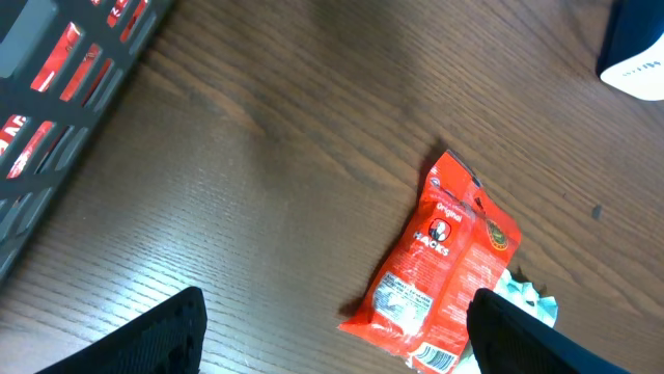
Input: Tell me the horizontal and vertical moves to align the end effector with the barcode @ (432, 356). Give it in cm.
Output: Right 7.9 centimetres, down 16.8 centimetres
Input: Is the package @ (70, 36) less than 20 centimetres from where the fingers end?
Output: Yes
Input: How much does the wrist need to advance for the fingertips to be even with the barcode @ (432, 356) (cm)?
Output: Roughly 11.1 centimetres
Input: tool tip to the red snack bag @ (450, 256), distance please
Give it in cm.
Output: Roughly 19.2 centimetres
